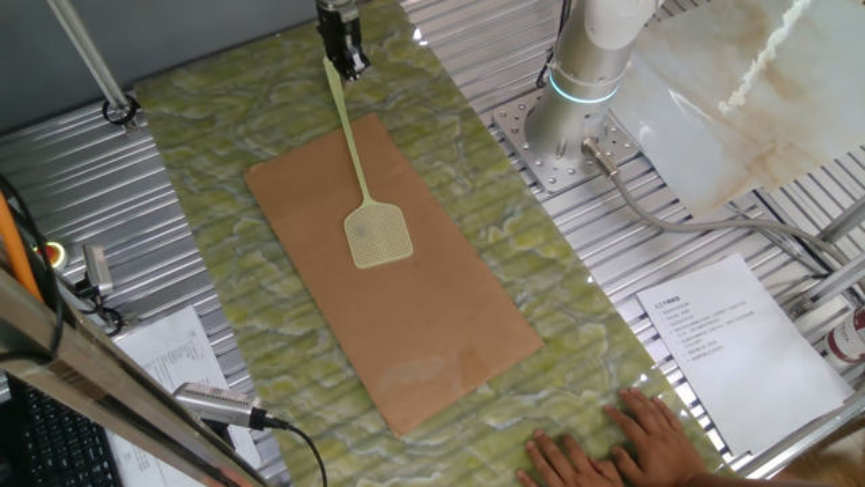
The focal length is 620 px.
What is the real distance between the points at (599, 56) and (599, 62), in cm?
1.5
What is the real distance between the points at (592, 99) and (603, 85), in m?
0.034
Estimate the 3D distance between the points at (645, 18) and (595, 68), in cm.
11.2
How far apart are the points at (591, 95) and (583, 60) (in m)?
0.080
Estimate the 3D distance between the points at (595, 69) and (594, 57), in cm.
2.7
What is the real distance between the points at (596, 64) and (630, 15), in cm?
10.5
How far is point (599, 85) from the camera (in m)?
1.053
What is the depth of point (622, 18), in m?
0.920
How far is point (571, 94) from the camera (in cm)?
108.2
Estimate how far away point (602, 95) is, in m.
1.078
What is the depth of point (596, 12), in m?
0.911
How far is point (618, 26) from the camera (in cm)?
93.5
